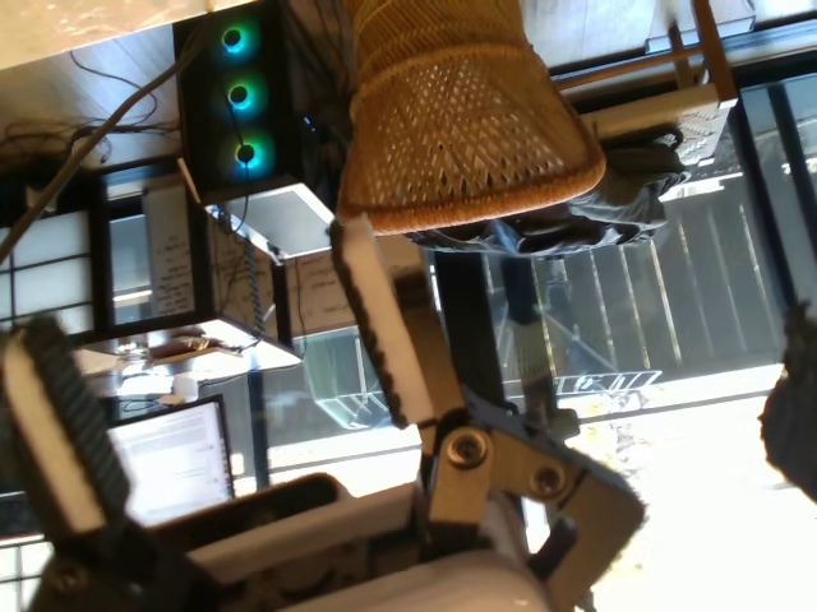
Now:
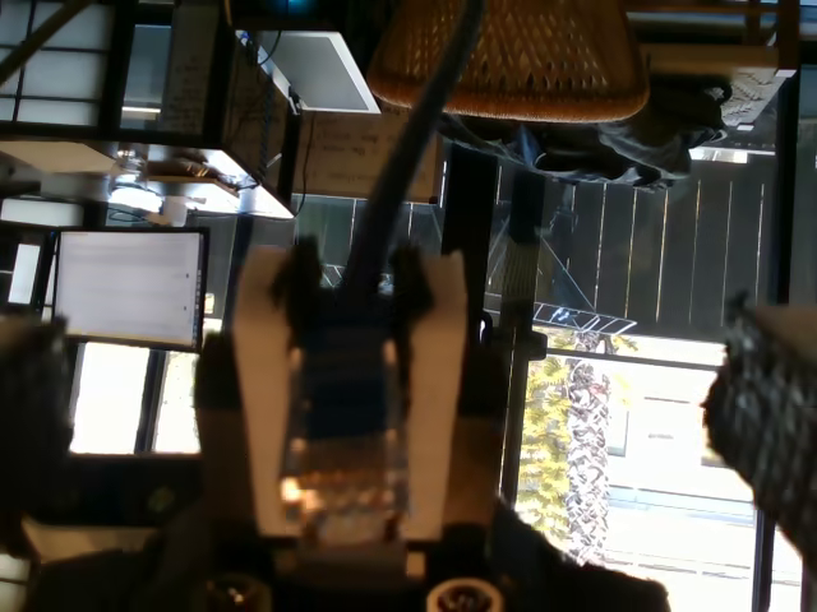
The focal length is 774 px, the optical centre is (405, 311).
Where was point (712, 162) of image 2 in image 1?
[686, 198]
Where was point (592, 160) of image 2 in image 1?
[570, 231]
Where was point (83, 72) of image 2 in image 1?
[70, 278]
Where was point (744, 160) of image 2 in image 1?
[716, 187]
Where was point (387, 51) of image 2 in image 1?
[350, 188]
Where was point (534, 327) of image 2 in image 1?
[561, 401]
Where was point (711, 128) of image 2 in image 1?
[674, 172]
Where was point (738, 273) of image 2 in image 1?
[744, 296]
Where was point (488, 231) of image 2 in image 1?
[490, 321]
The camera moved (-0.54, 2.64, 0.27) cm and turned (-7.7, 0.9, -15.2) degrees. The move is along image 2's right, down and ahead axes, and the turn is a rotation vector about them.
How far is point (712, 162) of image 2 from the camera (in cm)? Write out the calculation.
Match in image 1: (686, 198)
Lens distortion: small
Corrected for the turn = (686, 198) rotated by (7.7, -0.9, 15.2) degrees = (712, 170)
Parallax in y = 170 − 162 = 8 px, too small to triangulate
Depth ≈ 314.9 cm
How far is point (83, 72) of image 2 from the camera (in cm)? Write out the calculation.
Match in image 1: (70, 278)
Lens distortion: small
Corrected for the turn = (70, 278) rotated by (7.7, -0.9, 15.2) degrees = (83, 81)
Parallax in y = 81 − 72 = 9 px, too small to triangulate
Depth ≈ 236.8 cm
